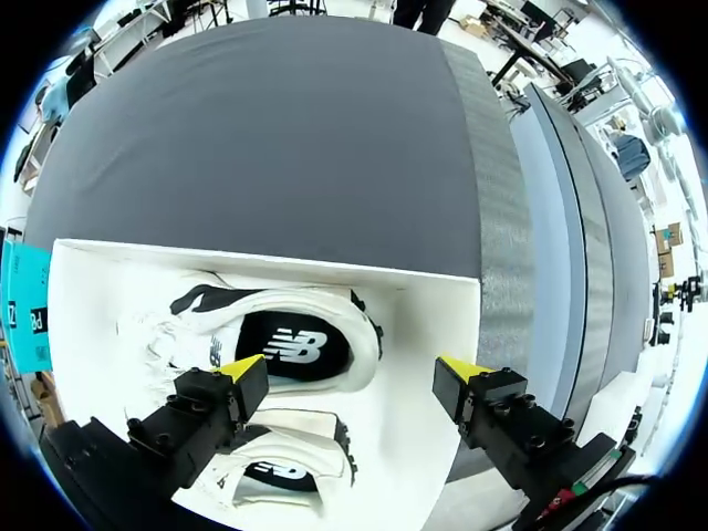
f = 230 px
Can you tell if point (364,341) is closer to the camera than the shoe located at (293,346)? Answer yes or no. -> yes
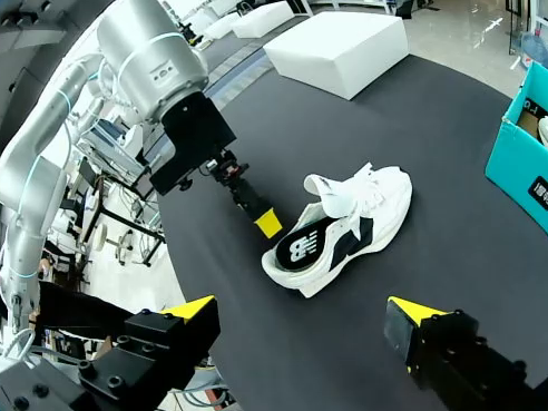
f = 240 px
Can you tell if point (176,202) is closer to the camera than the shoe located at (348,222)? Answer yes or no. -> no
